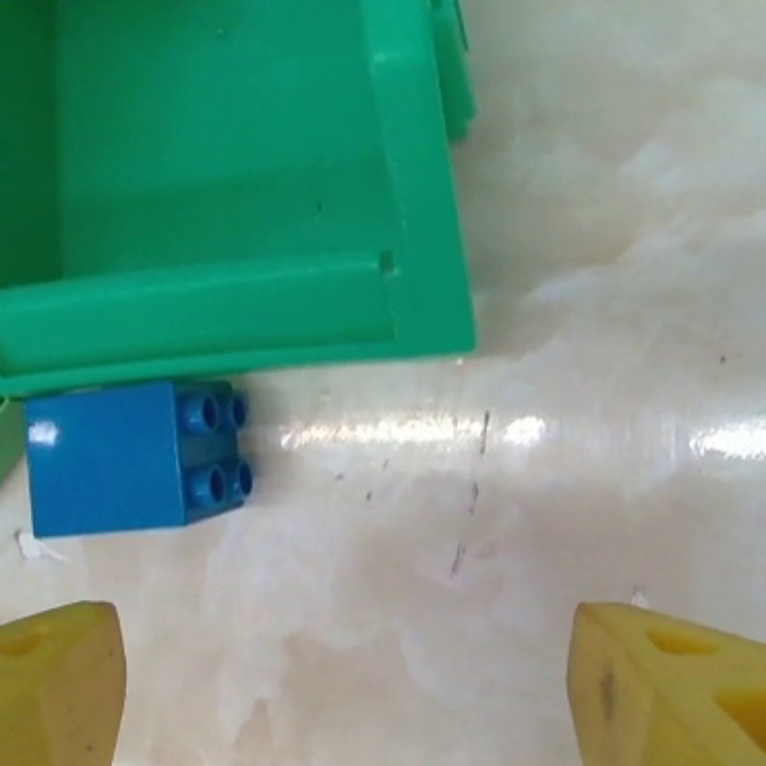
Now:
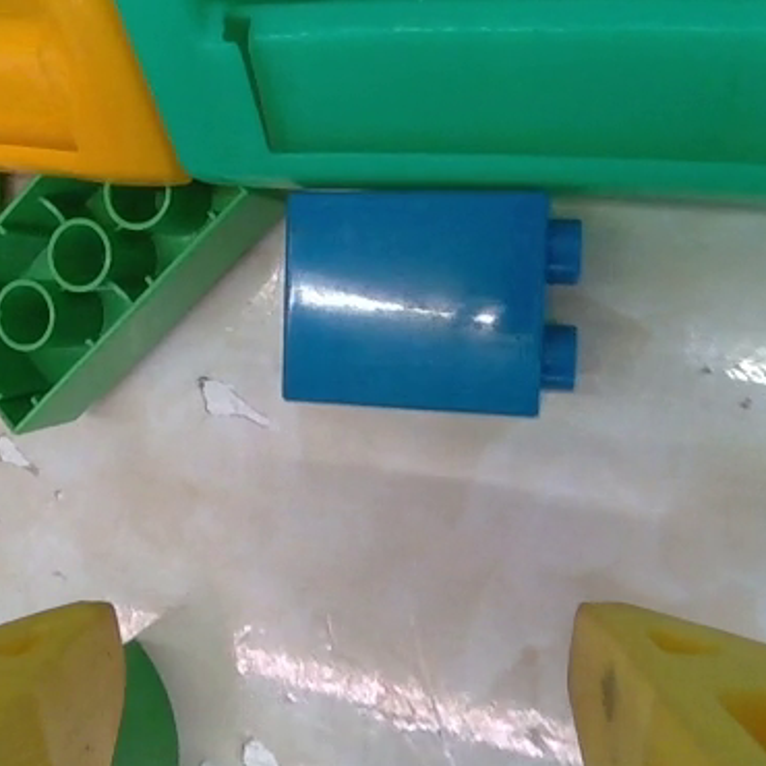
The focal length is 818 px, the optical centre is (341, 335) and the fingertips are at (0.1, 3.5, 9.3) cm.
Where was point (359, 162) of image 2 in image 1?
[58, 376]
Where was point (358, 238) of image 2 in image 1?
[68, 423]
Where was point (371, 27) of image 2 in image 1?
[39, 301]
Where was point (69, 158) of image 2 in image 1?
out of view
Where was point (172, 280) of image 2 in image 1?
out of view
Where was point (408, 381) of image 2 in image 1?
[113, 513]
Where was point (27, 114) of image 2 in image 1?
out of view
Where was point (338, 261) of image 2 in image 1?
[57, 441]
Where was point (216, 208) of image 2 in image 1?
out of view
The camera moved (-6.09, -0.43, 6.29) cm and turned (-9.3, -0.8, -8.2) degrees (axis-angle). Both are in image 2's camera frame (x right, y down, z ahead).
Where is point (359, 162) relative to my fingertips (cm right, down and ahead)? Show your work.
Match in image 1: (58, 376)
Lens distortion: small
With the camera's turn undone = (58, 376) rotated by (9.3, 0.8, 8.2) degrees = (75, 203)
Parallax in x = 75 - 359 = -284 px
Pixels from centre = 75 - 341 = -266 px
Depth = (focal length * move right - pixels from centre * move ahead) / parallax = (818 * (-6.09) - (-266) * 6.29) / (-284) = (-4981.62 - (-1673.14)) / (-284) = -3308.48 / (-284) = 11.6 cm
Right of the camera = (x - centre x) * depth / focal length = (359 - 341) * 11.6 / 818 = 0.3 cm
Down from the camera = (y - centre y) * depth / focal length = (162 - 335) * 11.6 / 818 = -2.5 cm
From the fingertips = (right, down, depth) - fingertips = (0.3, -2.5, 11.6) - (0.1, 3.5, 9.3) = (0.2, -6.0, 2.3) cm
Is that point where the fingertips would close? no
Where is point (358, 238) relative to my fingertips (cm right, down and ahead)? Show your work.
Match in image 1: (68, 423)
Lens distortion: small
With the camera's turn undone = (68, 423) rotated by (9.3, 0.8, 8.2) degrees = (81, 251)
Parallax in x = 81 - 358 = -277 px
Pixels from centre = 81 - 341 = -260 px
Depth = (focal length * move right - pixels from centre * move ahead) / parallax = (818 * (-6.09) - (-260) * 6.29) / (-277) = (-4981.62 - (-1635.4)) / (-277) = -3346.22 / (-277) = 12.1 cm
Right of the camera = (x - centre x) * depth / focal length = (358 - 341) * 12.1 / 818 = 0.3 cm
Down from the camera = (y - centre y) * depth / focal length = (238 - 335) * 12.1 / 818 = -1.4 cm
From the fingertips = (right, down, depth) - fingertips = (0.3, -1.4, 12.1) - (0.1, 3.5, 9.3) = (0.2, -4.9, 2.8) cm
Is that point where the fingertips would close? no
